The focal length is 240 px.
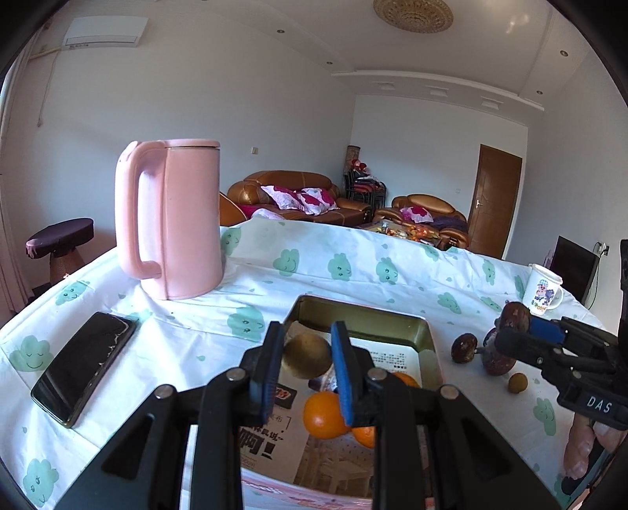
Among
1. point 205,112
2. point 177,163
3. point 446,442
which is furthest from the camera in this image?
point 205,112

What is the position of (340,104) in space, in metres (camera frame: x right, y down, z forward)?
(0.621, -3.093, 3.749)

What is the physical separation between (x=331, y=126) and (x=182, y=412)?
4548 mm

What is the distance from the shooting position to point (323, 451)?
13.9 cm

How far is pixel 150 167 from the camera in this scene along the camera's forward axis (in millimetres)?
215

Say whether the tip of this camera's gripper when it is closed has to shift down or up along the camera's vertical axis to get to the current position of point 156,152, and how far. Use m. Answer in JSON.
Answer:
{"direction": "up", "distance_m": 0.165}

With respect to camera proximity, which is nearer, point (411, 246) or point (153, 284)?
point (153, 284)

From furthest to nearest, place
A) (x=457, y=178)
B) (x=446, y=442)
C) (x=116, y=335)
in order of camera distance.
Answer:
(x=457, y=178)
(x=116, y=335)
(x=446, y=442)

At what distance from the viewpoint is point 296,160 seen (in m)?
3.38

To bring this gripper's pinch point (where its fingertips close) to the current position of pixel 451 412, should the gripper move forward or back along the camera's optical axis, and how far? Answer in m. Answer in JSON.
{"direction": "back", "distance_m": 0.077}

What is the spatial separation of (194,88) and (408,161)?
12.358 feet

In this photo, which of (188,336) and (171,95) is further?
(171,95)

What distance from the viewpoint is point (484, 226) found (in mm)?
3434

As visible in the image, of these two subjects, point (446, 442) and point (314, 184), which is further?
point (314, 184)

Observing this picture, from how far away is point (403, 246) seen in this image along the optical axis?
466mm

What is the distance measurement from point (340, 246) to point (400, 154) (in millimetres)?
4443

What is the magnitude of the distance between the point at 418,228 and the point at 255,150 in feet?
6.98

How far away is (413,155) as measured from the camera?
3.84m

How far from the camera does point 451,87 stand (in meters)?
2.49

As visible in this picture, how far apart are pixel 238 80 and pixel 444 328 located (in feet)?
10.01

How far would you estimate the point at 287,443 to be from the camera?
14.3cm

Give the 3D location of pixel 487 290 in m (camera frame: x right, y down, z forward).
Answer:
(0.414, 0.051, 0.438)

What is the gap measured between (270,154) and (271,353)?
10.717 ft

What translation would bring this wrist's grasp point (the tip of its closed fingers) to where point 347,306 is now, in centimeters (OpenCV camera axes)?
(4.4, 0.8, 13.1)

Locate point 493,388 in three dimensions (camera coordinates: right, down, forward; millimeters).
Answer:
(217, 140, 190)

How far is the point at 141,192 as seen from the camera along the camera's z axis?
9.33 inches

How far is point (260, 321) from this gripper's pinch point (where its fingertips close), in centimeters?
15.8
